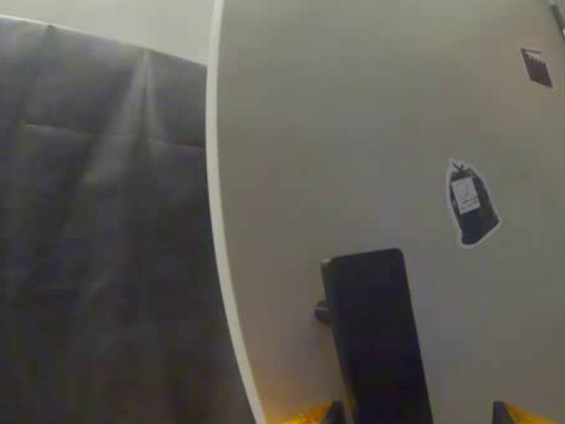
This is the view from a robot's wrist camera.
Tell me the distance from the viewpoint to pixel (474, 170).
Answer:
Approx. 8.2 inches
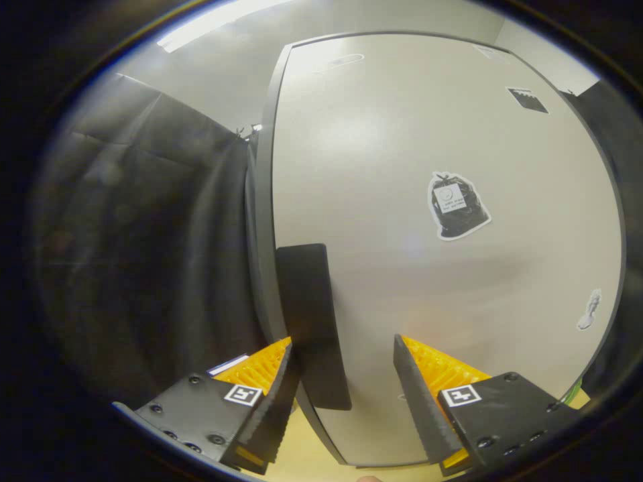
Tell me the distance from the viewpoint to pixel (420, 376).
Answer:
Approx. 3.1 inches
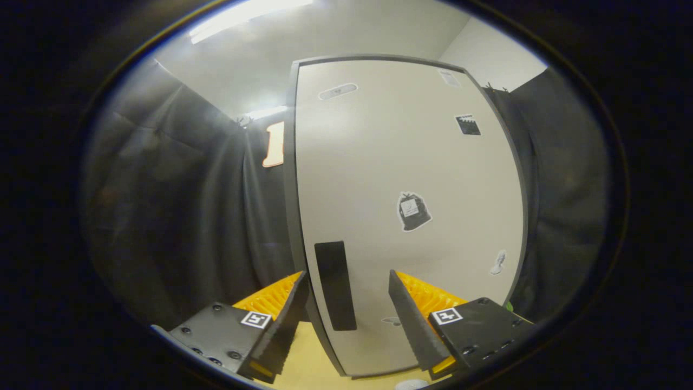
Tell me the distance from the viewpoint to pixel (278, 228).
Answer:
Approx. 29.8 inches
